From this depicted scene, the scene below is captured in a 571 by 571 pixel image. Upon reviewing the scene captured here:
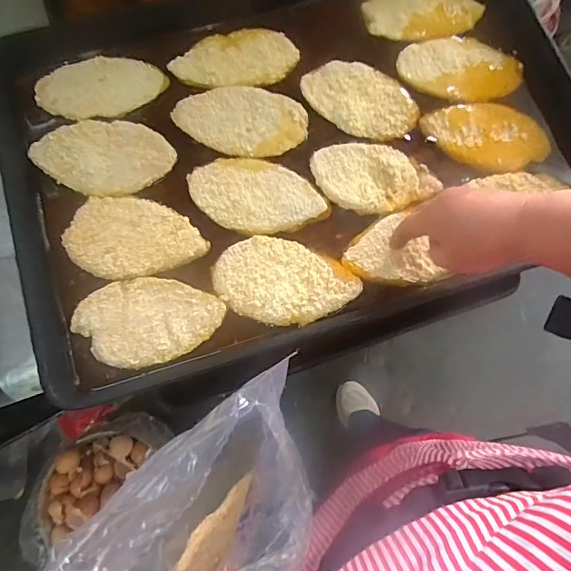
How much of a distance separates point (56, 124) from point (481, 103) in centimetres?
48.1

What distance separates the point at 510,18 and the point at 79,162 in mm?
522

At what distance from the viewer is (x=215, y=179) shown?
1.611ft

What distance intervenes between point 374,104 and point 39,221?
0.38 metres

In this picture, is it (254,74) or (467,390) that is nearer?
(254,74)

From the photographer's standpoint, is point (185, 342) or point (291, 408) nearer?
point (185, 342)

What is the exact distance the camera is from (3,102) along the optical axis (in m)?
0.49

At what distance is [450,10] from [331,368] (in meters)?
0.87

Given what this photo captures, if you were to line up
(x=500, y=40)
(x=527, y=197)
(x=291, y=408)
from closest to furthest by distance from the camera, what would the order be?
(x=527, y=197)
(x=500, y=40)
(x=291, y=408)

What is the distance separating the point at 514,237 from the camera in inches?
13.00

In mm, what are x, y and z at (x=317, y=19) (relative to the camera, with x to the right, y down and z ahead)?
(38, -320, 551)

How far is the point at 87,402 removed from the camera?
403 mm

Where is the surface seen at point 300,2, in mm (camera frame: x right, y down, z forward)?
(18, -342, 556)

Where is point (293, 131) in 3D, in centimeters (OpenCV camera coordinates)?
(0.9, -17.0, 50.7)

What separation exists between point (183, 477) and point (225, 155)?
0.35m

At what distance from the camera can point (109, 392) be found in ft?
1.35

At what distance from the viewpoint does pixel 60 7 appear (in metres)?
0.59

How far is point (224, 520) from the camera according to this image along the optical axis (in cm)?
41.9

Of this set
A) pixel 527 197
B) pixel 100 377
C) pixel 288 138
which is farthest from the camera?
pixel 288 138

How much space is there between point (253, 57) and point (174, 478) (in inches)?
18.10

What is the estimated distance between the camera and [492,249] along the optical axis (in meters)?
0.34

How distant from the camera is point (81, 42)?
0.54 metres

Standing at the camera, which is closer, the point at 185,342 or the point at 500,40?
the point at 185,342
